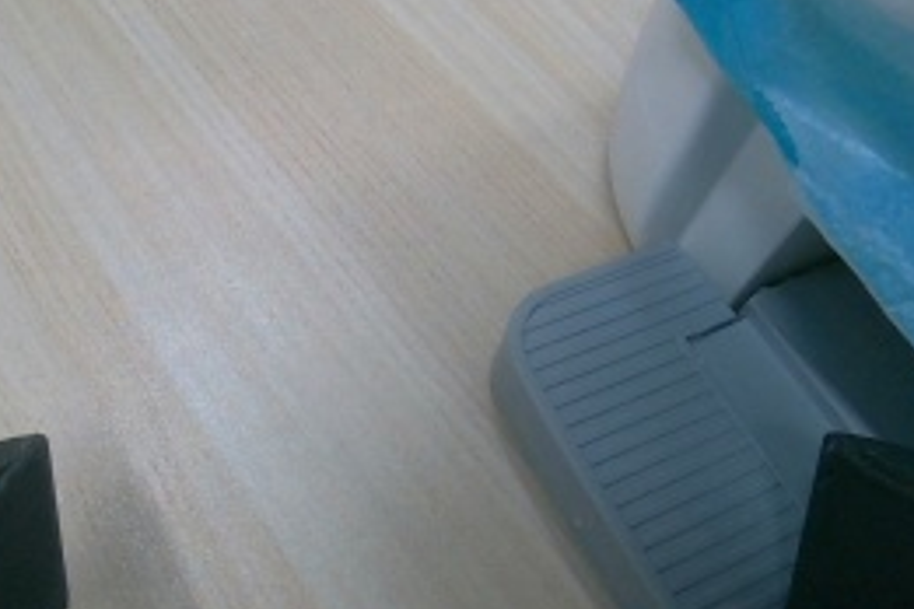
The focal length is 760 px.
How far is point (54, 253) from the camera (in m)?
0.125
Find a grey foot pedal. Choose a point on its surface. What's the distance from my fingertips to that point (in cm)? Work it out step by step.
Where the fingertips would meet: at (412, 450), depth ≈ 11.2 cm
Grey foot pedal: at (677, 495), depth ≈ 10.1 cm
Ahead = object depth - fingertip depth = 10.1 - 11.2 = -1.1 cm
Right of the fingertips ≈ 3.4 cm
Down from the fingertips ≈ 0.5 cm
Distance = √(ahead² + right² + down²) = √((-1.1)² + 3.4² + 0.5²) = 3.6 cm
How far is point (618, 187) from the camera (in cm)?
13.6
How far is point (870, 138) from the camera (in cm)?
8.1
